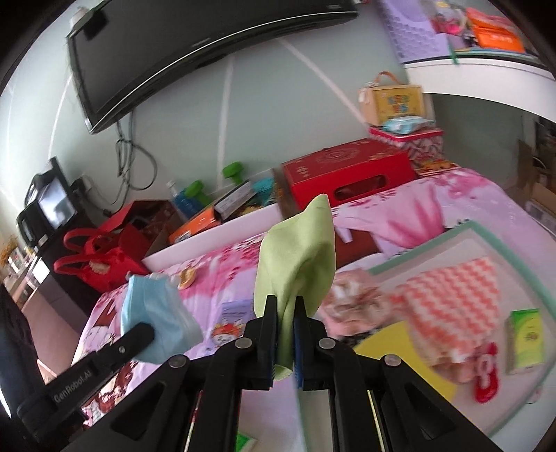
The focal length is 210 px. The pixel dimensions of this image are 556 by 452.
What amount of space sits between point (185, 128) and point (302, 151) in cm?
42.2

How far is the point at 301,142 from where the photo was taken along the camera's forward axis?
673 millimetres

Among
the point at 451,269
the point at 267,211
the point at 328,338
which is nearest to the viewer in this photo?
the point at 328,338

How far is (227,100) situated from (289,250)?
684 mm

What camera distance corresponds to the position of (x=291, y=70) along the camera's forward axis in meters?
0.526

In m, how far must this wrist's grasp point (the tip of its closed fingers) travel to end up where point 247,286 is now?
0.221

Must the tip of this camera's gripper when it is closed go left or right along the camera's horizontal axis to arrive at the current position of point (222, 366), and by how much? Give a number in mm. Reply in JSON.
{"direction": "left", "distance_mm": 22}

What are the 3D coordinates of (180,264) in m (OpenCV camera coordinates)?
(-0.249, 0.046, 0.484)

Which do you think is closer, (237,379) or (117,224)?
(237,379)

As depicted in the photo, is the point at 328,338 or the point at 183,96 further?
the point at 183,96

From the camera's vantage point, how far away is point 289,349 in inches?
3.81

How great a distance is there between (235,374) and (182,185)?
0.793 metres

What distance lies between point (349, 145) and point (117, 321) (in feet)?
2.753

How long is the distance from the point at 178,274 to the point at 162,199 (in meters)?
0.451

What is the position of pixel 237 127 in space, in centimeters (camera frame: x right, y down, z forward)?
(-14.7, -39.5, 62.9)

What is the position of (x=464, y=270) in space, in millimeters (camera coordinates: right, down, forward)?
(216, 30, 184)

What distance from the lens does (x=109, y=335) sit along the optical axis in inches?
13.49

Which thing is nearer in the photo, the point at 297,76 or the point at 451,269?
the point at 451,269

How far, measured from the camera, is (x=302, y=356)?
74 millimetres

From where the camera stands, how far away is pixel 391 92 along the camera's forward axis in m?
0.477

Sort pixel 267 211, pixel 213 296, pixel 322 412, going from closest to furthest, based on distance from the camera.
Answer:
pixel 322 412 → pixel 213 296 → pixel 267 211

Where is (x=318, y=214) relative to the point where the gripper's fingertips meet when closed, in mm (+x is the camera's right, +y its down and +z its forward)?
(23, -57, 7)

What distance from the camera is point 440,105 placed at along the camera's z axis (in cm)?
56.7

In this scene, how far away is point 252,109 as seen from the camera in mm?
598

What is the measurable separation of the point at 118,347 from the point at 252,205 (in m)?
0.517

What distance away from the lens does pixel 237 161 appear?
694 millimetres

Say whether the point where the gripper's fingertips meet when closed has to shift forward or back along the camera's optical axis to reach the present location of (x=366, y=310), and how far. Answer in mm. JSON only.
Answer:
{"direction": "forward", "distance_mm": 43}
